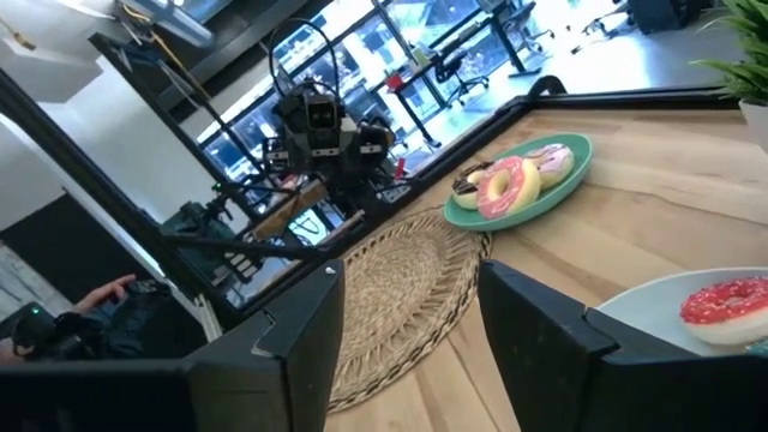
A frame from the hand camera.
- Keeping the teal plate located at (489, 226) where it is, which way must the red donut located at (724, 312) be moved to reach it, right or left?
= left
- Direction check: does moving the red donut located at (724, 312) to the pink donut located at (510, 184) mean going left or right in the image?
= left
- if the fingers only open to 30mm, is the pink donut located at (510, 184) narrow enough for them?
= no
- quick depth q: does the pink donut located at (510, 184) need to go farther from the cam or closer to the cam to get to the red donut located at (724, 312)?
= closer
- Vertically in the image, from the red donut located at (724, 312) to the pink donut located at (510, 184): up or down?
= up
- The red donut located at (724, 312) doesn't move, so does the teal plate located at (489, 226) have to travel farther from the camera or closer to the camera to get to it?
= closer
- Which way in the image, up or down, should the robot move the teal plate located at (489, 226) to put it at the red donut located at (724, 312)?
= down
